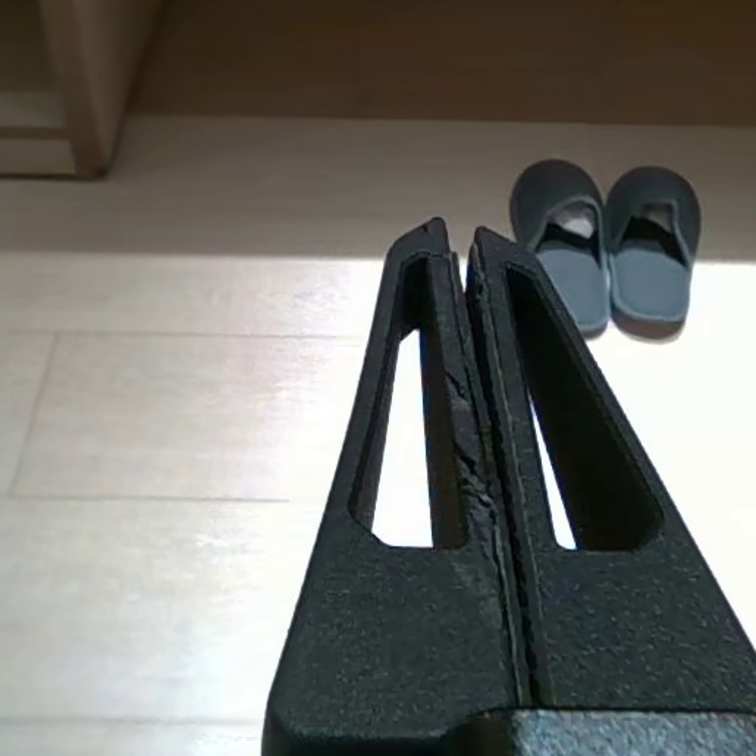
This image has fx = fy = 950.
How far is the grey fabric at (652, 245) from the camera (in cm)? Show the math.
Physical span: about 9.9 cm
Endpoints: (608, 245), (696, 245)
Apparent span = 696 - 608 = 88 px
Distance from the camera = focal length * physical span / apparent span = 950 * 9.9 / 88 = 106.9 cm
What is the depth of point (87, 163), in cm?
113.3
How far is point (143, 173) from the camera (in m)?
1.162
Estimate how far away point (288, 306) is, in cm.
101.5
